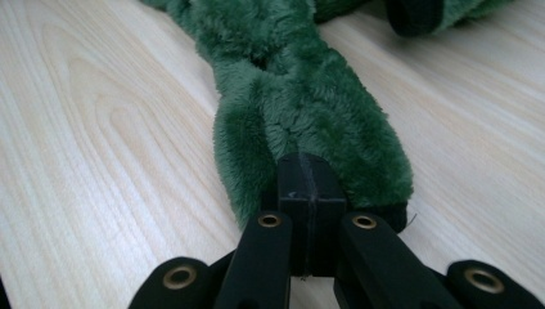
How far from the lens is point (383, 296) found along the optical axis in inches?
1.95

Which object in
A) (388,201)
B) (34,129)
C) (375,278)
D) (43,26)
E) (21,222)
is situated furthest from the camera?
(43,26)

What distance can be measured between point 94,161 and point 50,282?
52 mm

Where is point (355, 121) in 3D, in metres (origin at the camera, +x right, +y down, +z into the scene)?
(0.027, -0.011, 0.092)

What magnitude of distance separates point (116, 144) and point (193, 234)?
2.42 inches

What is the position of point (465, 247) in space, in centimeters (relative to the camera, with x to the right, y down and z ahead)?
(7.1, 3.4, 10.2)

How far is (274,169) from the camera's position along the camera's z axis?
0.092 meters

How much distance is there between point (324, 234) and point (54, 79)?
174 mm

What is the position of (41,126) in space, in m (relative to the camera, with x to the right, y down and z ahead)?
(-0.120, -0.014, 0.144)

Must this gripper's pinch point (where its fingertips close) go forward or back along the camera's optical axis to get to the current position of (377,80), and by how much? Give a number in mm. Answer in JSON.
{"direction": "forward", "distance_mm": 25}

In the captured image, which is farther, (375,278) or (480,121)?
(480,121)

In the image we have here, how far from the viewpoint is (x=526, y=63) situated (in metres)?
0.133

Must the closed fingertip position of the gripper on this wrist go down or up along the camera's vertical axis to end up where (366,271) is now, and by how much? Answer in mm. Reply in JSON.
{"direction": "down", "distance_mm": 17}

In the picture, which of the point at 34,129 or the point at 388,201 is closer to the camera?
the point at 388,201

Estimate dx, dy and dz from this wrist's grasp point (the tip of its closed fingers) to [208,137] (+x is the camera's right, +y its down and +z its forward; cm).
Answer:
(-3.9, -1.5, 2.0)

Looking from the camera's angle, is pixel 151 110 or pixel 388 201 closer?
pixel 388 201

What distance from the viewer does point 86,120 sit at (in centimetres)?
14.3

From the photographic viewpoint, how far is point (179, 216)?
11.7 cm

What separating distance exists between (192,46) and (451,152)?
0.142 metres

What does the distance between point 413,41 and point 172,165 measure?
0.448 ft

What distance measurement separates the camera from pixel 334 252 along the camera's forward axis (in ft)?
0.251

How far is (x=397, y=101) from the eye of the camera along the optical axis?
5.16 inches

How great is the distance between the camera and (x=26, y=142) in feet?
0.462

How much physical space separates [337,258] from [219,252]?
49mm

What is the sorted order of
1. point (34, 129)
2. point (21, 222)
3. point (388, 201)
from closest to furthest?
1. point (388, 201)
2. point (21, 222)
3. point (34, 129)

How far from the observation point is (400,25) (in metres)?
0.139

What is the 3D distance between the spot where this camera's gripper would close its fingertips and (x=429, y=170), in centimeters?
5.7
